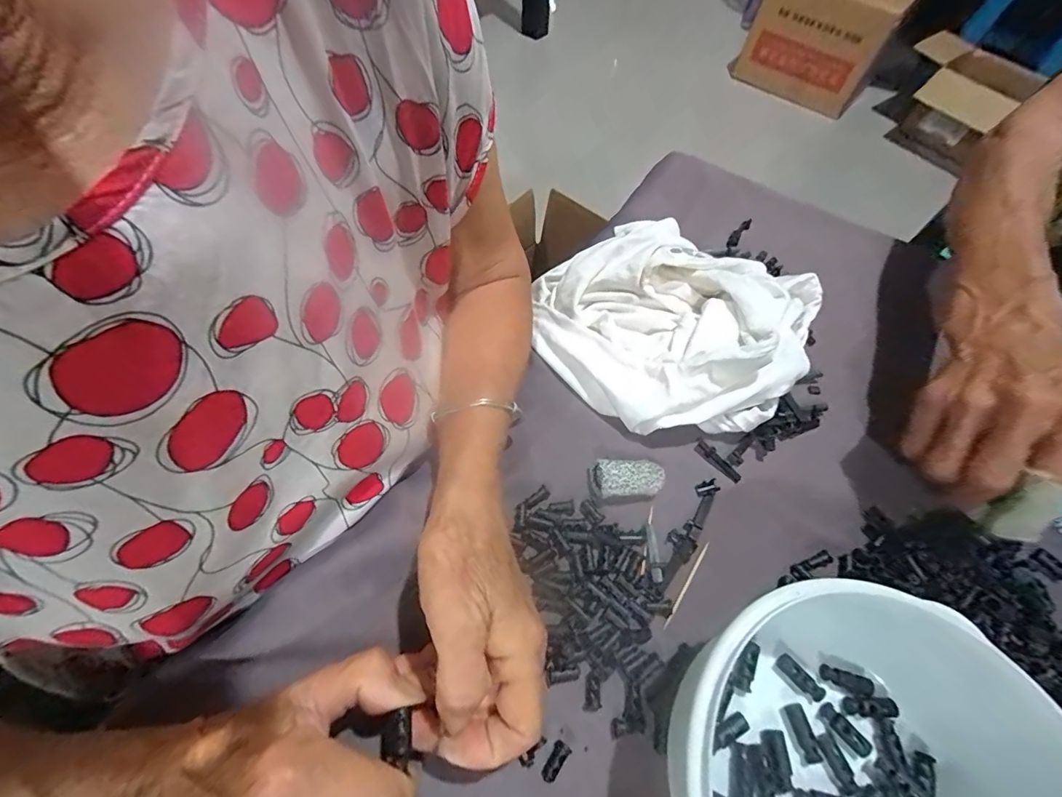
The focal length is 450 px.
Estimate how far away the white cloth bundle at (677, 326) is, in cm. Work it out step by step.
Edges: (532, 307), (821, 307)
Actual size ~ 21.9 cm
Apparent size = 821 - 532 = 289 px
Depth = focal length * actual size / apparent size = 450 * 21.9 / 289 = 34.1 cm
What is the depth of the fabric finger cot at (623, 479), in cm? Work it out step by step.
Edges: (590, 478), (666, 478)
Actual size ~ 5.0 cm
Apparent size = 666 - 590 = 76 px
Depth = focal length * actual size / apparent size = 450 * 5.0 / 76 = 29.6 cm
